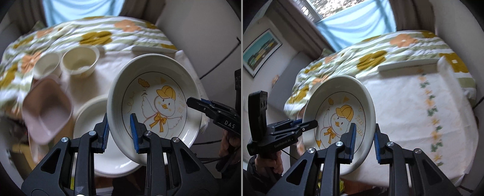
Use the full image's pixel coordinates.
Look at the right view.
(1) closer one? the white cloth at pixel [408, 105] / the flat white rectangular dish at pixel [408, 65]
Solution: the white cloth
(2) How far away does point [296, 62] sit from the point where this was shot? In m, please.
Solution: Its depth is about 1.096 metres.
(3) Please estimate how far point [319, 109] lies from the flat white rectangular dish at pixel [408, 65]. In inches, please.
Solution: Roughly 12.8 inches in a straight line.
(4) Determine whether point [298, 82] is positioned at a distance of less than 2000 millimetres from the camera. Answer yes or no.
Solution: Yes.
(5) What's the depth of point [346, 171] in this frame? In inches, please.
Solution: Roughly 3.6 inches from the viewpoint.
